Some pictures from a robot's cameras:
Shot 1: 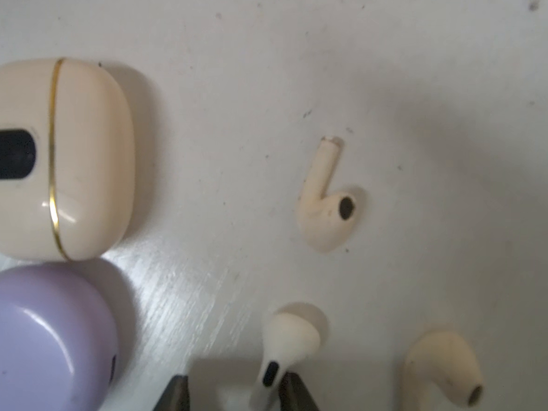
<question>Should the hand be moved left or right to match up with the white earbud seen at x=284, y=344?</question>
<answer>The white earbud seen at x=284, y=344? right.</answer>
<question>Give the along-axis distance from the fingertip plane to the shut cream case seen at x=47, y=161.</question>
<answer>16 millimeters in the pointing direction.</answer>
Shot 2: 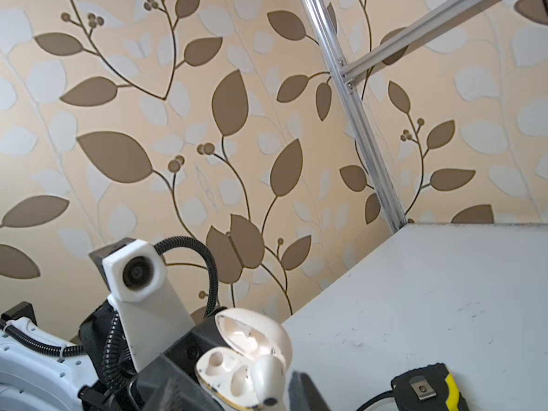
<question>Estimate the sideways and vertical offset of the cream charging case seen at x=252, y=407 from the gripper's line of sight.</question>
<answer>I'd say 9 millimeters right and 43 millimeters down.</answer>
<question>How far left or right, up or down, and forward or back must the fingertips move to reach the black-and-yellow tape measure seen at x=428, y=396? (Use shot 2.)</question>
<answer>223 millimeters right, 248 millimeters down and 168 millimeters forward in the hand's frame.</answer>
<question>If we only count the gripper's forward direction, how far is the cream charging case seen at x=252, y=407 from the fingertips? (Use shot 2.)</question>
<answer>24 millimeters along the approach axis.</answer>
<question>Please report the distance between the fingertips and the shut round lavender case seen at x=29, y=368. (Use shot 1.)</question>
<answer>Distance is 56 millimeters.</answer>
